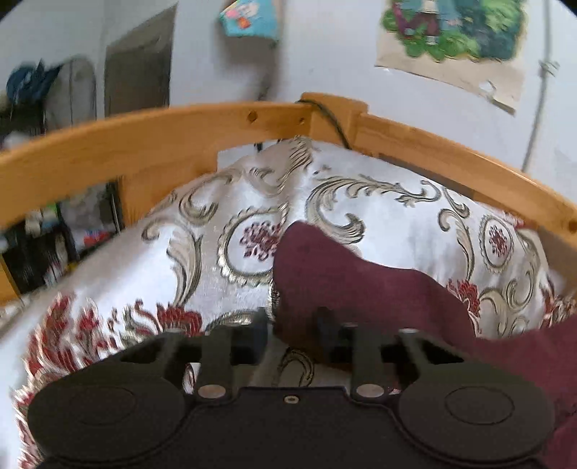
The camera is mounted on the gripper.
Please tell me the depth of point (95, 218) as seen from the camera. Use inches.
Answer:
About 69.6 in.
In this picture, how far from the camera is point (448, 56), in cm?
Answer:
Depth: 30.0 cm.
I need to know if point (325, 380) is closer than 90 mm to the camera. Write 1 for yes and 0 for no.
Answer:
0
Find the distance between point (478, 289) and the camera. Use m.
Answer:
It's 0.234 m away.
